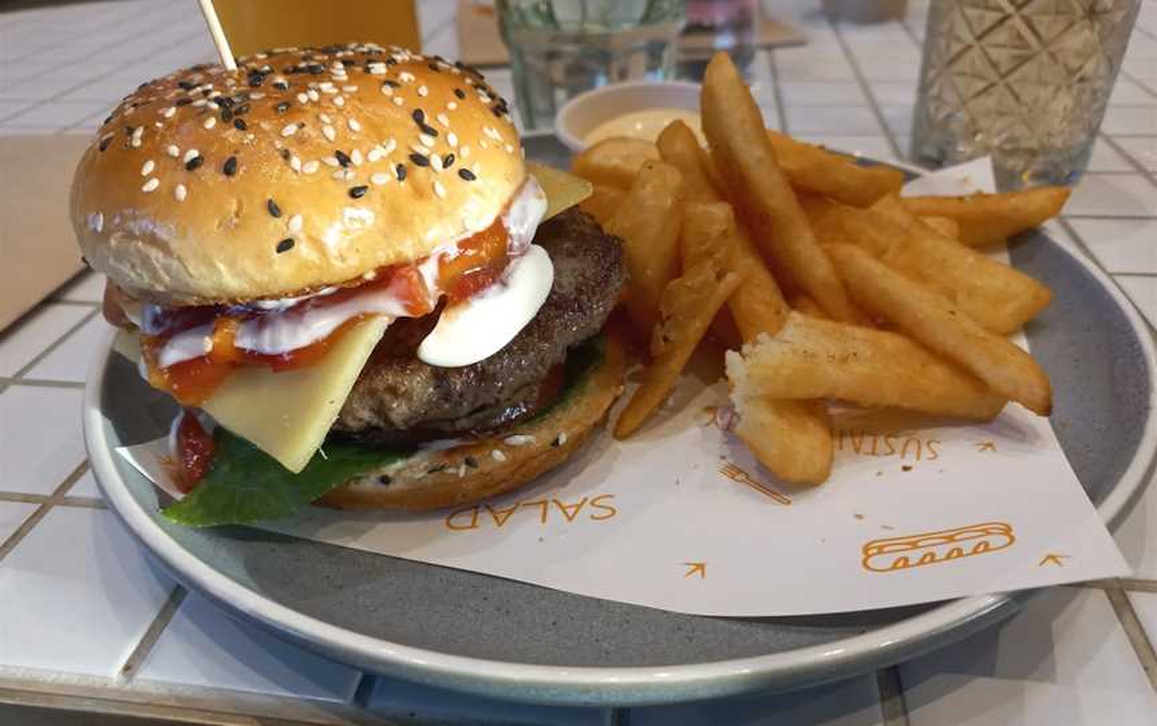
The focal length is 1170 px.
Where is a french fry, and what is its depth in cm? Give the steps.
Pixel: (856, 371)
Edge pixels: (727, 352), (1003, 398)
Size in pixels = √((1003 − 727)² + (398 − 352)²) = 280 px
Physical size ≈ 6.7 cm
Depth = focal length × physical size ÷ size in pixels = 1170 × 6.7 ÷ 280 = 28.0 cm
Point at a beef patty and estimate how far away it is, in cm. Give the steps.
Pixel: (500, 374)
Edge pixels: (360, 436), (620, 259)
Size in pixels = √((620 − 360)² + (436 − 259)²) = 315 px
Physical size ≈ 7.5 cm
Depth = focal length × physical size ÷ size in pixels = 1170 × 7.5 ÷ 315 = 27.9 cm
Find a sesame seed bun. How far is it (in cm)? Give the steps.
Pixel: (292, 173)
Edge pixels: (71, 213), (513, 133)
Size in pixels = √((513 − 71)² + (213 − 133)²) = 449 px
Physical size ≈ 10.3 cm
Depth = focal length × physical size ÷ size in pixels = 1170 × 10.3 ÷ 449 = 26.8 cm
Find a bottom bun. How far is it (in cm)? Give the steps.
Pixel: (492, 452)
Edge pixels: (315, 502), (620, 393)
Size in pixels = √((620 − 315)² + (502 − 393)²) = 324 px
Physical size ≈ 7.7 cm
Depth = focal length × physical size ÷ size in pixels = 1170 × 7.7 ÷ 324 = 27.8 cm
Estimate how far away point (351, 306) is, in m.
0.268
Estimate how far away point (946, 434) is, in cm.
29.4
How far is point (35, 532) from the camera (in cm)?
28.8
